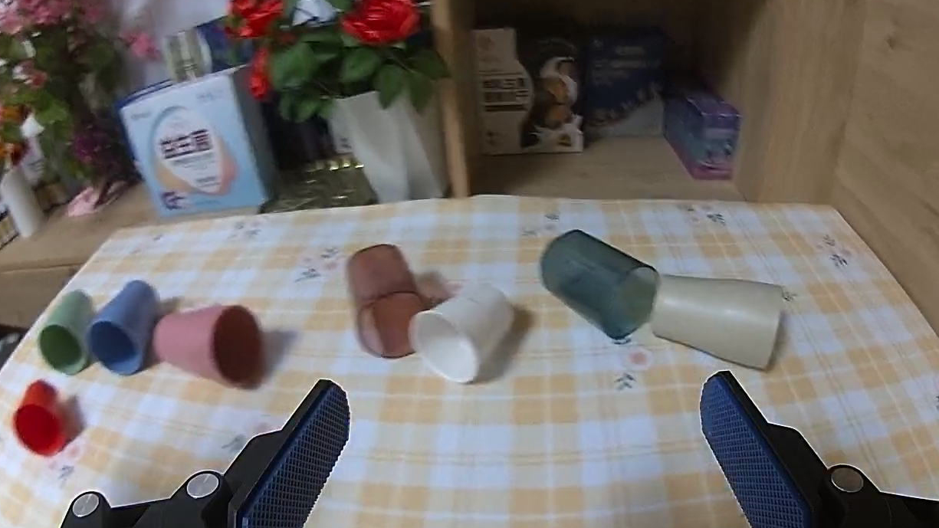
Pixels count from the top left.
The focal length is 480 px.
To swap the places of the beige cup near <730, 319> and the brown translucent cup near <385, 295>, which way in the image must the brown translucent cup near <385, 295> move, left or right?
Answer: right
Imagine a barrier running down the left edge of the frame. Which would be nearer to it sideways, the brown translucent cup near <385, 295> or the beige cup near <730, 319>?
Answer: the brown translucent cup
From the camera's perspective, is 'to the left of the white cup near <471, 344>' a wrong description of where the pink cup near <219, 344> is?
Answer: no
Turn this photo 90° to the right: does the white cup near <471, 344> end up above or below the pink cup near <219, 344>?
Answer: below
